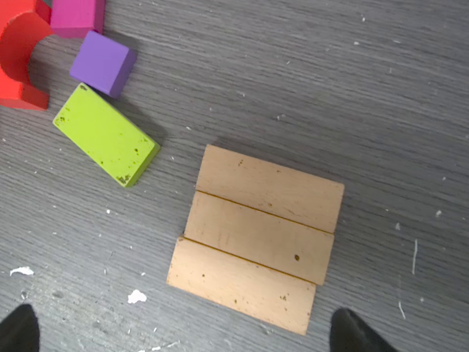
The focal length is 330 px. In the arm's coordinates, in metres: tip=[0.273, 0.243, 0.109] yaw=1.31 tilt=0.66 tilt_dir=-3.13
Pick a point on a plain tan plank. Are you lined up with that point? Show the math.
Plain tan plank: pixel (231, 281)
Where the gripper would land if lowered straight down: (214, 263)
Error right in the image ~ 0.008 m
Error up in the image ~ -0.008 m
Image right, in the arm's axes = (cos(yaw), sin(yaw)) = (cos(1.31), sin(1.31)) = (0.258, 0.966)
Image up, in the arm's axes = (-sin(yaw), cos(yaw)) = (-0.966, 0.258)
Move = error right * image right + error up * image up = 0.008 * (0.258, 0.966) + (-0.008) * (-0.966, 0.258) = (0.010, 0.006) m
Goal = tip + move = (0.273, 0.243) + (0.010, 0.006) = (0.283, 0.249) m
Length of the move = sqrt(0.010**2 + 0.006**2) = 0.012 m
Lined up (within 0.02 m)? 0.012 < 0.02, so yes
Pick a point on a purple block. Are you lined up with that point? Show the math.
Purple block: pixel (104, 61)
Where the gripper would land if lowered straight down: (214, 263)
Error right in the image ~ -0.063 m
Error up in the image ~ 0.108 m
Image right, in the arm's axes = (cos(yaw), sin(yaw)) = (cos(1.31), sin(1.31)) = (0.258, 0.966)
Image up, in the arm's axes = (-sin(yaw), cos(yaw)) = (-0.966, 0.258)
Move = error right * image right + error up * image up = -0.063 * (0.258, 0.966) + 0.108 * (-0.966, 0.258) = (-0.121, -0.033) m
Goal = tip + move = (0.273, 0.243) + (-0.121, -0.033) = (0.152, 0.210) m
Length of the move = sqrt((-0.121)**2 + (-0.033)**2) = 0.125 m
Lined up (within 0.02 m)? 0.125 >= 0.02, so no
